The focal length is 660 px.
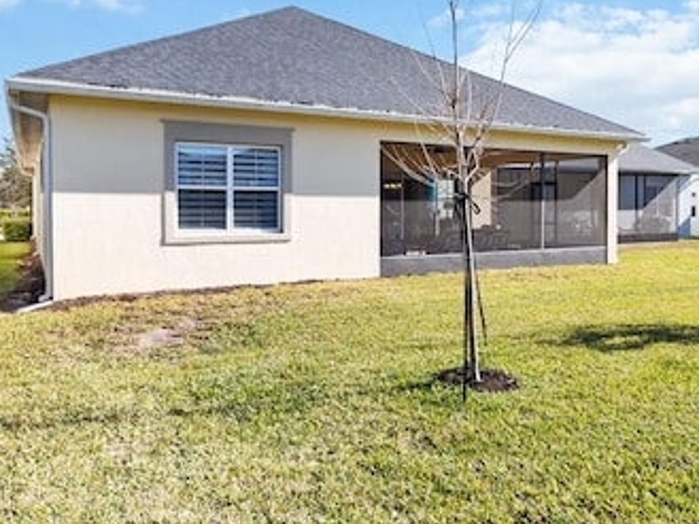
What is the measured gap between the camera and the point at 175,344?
7.74 metres

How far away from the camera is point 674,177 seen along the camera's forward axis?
2687 cm

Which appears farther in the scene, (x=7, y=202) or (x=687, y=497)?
(x=7, y=202)

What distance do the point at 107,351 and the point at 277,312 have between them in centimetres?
260

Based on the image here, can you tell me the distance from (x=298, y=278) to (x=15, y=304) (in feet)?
15.0

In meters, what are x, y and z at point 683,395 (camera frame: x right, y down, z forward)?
(2.70, 1.08, 5.11)

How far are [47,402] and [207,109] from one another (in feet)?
22.2

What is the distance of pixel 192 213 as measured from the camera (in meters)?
11.5

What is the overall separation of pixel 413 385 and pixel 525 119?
968 centimetres

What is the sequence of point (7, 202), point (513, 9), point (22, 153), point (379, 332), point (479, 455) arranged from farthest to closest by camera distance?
1. point (7, 202)
2. point (22, 153)
3. point (379, 332)
4. point (513, 9)
5. point (479, 455)

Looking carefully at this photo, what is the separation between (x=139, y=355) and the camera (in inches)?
285

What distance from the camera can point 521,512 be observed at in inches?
133

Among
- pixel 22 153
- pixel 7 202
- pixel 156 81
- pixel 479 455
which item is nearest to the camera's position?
pixel 479 455

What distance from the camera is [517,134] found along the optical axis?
13.9 m

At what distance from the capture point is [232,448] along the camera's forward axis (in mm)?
4438

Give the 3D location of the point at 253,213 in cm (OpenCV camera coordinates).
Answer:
(-168, -88, 1199)

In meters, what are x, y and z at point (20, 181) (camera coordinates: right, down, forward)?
(-22.13, -5.50, 46.63)

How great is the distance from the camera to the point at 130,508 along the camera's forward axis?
11.9 feet

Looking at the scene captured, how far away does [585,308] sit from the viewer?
9.33 metres

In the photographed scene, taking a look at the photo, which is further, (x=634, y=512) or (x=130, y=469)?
(x=130, y=469)

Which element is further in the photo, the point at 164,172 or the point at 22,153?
the point at 22,153

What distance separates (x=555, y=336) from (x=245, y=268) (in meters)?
6.15

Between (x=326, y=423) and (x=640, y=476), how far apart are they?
7.18ft
